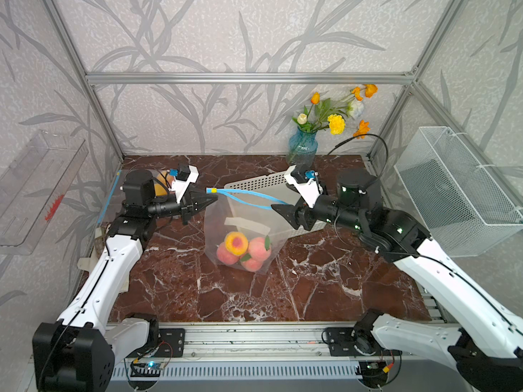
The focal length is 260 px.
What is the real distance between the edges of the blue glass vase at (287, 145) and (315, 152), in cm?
12.0
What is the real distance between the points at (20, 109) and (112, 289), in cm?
57.2
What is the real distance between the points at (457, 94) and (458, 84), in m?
0.031
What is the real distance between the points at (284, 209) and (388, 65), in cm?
75.3
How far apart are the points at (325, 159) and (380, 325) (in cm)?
73.7
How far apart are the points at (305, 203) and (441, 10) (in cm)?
79.3
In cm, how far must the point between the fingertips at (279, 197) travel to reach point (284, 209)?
7.3
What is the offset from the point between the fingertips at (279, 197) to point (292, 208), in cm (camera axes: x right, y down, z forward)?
1.4, 1.8, -8.7
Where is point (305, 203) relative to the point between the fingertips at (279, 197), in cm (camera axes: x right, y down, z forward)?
3.9, 0.7, -9.3
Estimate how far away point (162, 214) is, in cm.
63.5
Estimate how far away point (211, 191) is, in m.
0.674
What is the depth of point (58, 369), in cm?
40.3
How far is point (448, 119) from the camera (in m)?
0.816
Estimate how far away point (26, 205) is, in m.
0.726
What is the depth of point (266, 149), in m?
1.265
